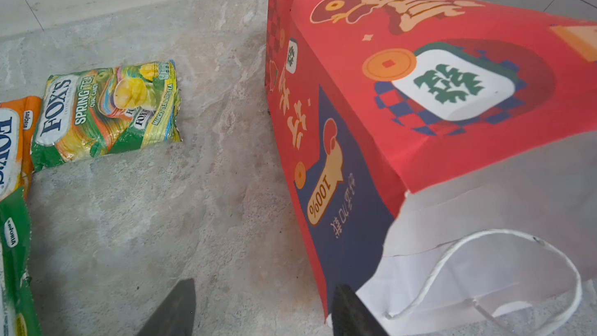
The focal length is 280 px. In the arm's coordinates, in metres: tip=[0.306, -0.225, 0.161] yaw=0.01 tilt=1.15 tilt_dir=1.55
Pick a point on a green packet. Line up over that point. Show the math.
Green packet: pixel (110, 110)
Going straight down, the gripper lands at: (251, 334)
Gap right in the image ≈ -0.147 m
Gap up in the image ≈ 0.169 m
Image right, in the arm's axes = (cos(yaw), sin(yaw)) = (cos(0.01), sin(0.01)) = (1.000, 0.010)
Image up, in the arm's axes = (-sin(yaw), cos(yaw)) = (-0.010, 1.000)
Move = gap right · image right + gap up · image up = -0.147 · (1.000, 0.010) + 0.169 · (-0.010, 1.000) = (-0.149, 0.168) m
Goal = tip + move = (0.306, -0.225) + (-0.149, 0.168) = (0.157, -0.057) m
Length of the move = √((-0.149)² + 0.168²) = 0.225 m
Already lined up (within 0.02 m)? 0.225 ≥ 0.02, so no
